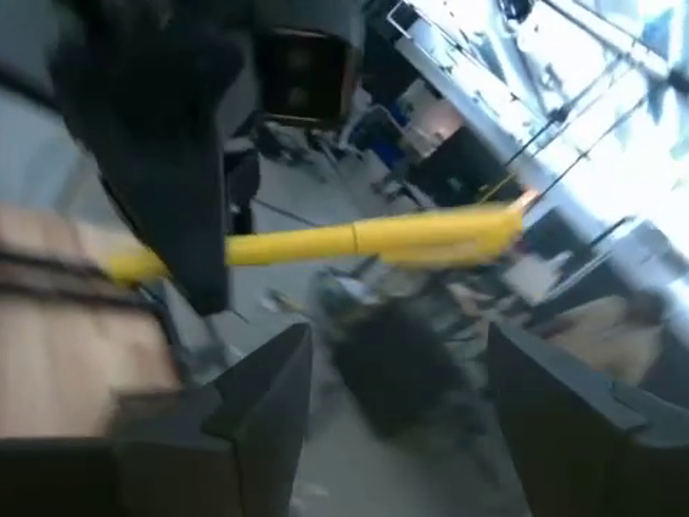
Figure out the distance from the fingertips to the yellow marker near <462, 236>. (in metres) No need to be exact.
Around 0.05 metres
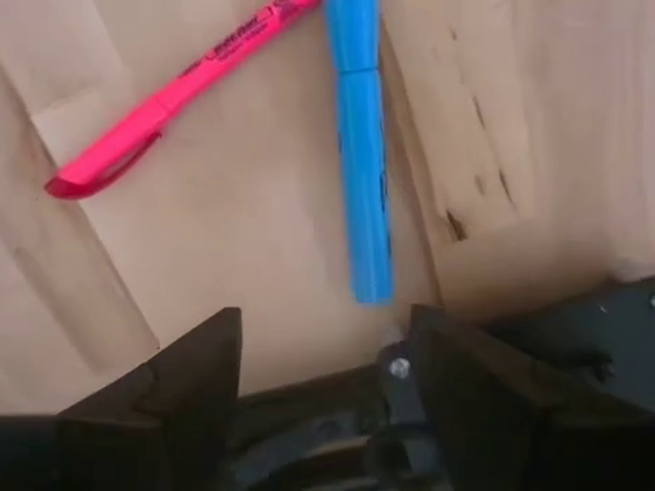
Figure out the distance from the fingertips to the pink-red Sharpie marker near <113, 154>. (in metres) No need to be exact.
Around 0.12 metres
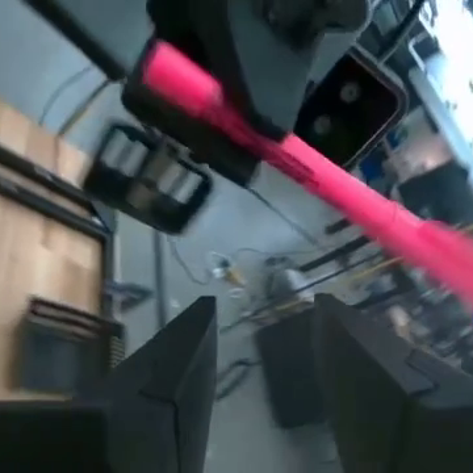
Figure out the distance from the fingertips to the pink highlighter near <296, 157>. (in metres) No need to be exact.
Around 0.04 metres
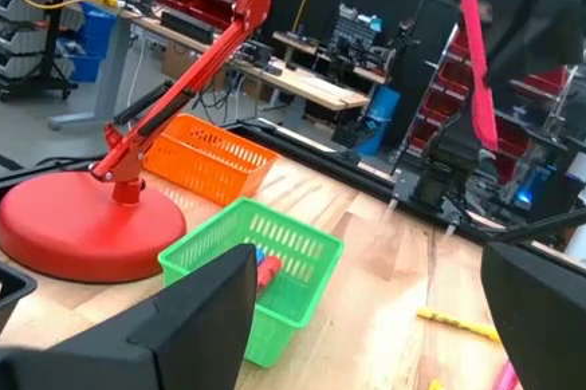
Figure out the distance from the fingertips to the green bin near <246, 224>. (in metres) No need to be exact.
Around 0.34 metres
